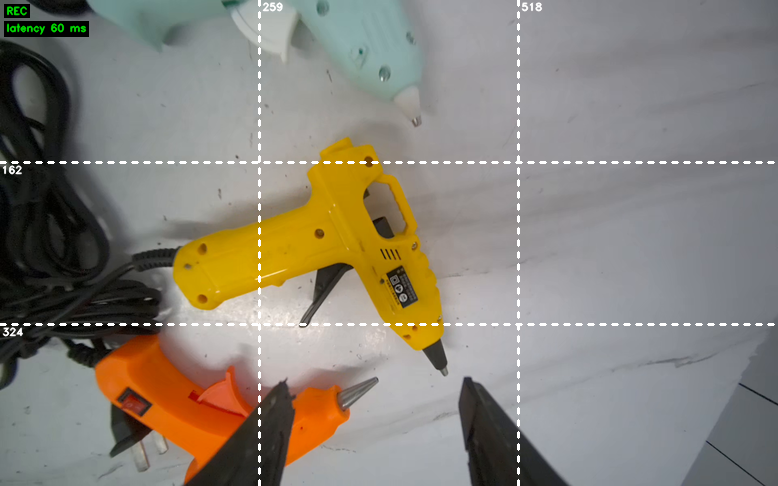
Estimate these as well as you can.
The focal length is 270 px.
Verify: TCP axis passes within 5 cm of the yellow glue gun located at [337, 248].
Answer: Yes.
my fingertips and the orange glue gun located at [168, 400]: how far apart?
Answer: About 12.0 cm.
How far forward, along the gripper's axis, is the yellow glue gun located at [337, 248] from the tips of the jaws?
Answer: About 5.1 cm.
